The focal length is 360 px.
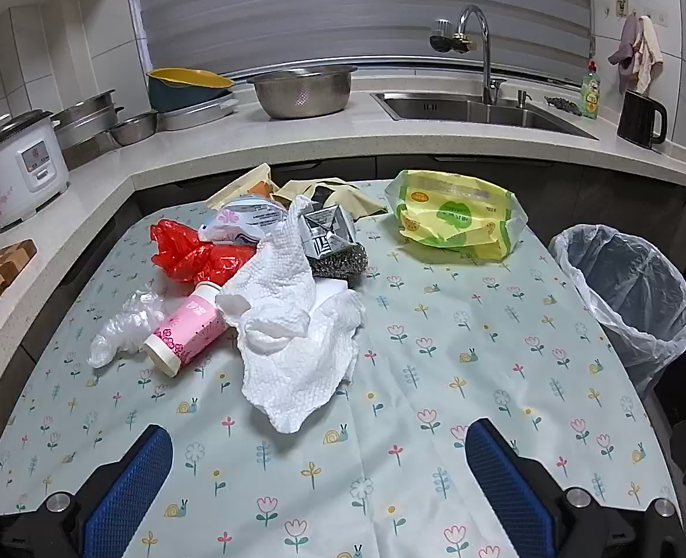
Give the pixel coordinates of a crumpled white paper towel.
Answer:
(293, 327)

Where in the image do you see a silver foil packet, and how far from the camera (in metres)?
(328, 228), 0.348 metres

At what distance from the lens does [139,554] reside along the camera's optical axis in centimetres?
17.2

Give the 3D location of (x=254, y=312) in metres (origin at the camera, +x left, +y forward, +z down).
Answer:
(0.074, 0.290, 0.027)

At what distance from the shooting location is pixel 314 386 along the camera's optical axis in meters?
0.26

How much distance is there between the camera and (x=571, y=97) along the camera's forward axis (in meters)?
1.08

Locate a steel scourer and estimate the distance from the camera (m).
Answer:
(341, 264), 0.361 m

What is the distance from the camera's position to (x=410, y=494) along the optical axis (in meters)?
0.21

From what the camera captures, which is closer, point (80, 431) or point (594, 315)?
point (80, 431)

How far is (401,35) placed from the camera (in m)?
1.02

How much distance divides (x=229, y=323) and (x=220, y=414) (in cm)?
8.1

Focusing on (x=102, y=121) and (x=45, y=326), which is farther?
(x=102, y=121)

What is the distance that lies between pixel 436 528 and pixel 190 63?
138.1 centimetres

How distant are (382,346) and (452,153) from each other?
500mm

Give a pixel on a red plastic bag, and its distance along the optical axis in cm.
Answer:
(192, 255), 38.9 cm

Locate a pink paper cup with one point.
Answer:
(189, 327)

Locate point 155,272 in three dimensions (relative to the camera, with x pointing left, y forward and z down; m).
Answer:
(0.268, 0.467, -0.014)

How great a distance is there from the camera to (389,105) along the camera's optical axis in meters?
1.05

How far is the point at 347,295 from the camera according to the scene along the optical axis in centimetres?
32.7

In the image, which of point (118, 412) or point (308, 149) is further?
point (308, 149)

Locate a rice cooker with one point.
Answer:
(17,164)

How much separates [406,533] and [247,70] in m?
1.29

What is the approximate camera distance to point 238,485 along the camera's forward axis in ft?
0.74
